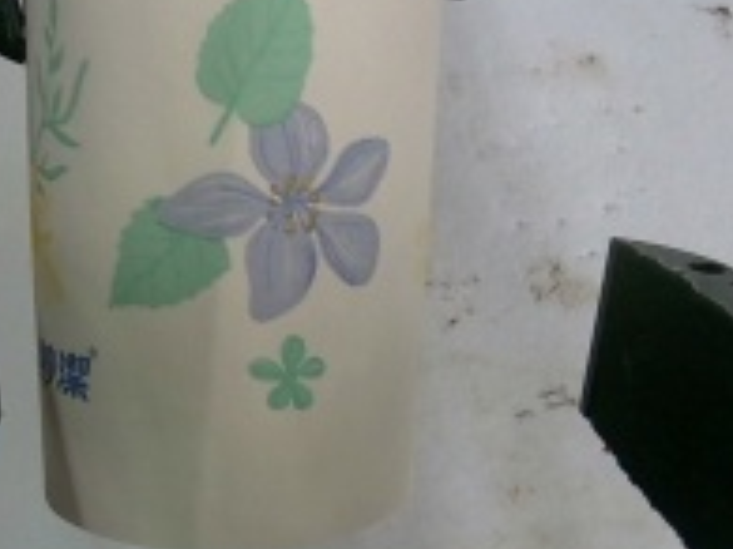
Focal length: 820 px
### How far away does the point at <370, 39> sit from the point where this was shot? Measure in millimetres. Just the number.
82

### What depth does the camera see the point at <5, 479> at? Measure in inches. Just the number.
6.6

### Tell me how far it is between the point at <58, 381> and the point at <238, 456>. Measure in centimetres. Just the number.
2.2

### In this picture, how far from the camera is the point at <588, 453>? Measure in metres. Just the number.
0.200

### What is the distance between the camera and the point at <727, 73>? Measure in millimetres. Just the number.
267

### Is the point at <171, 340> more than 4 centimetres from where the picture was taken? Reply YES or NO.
YES

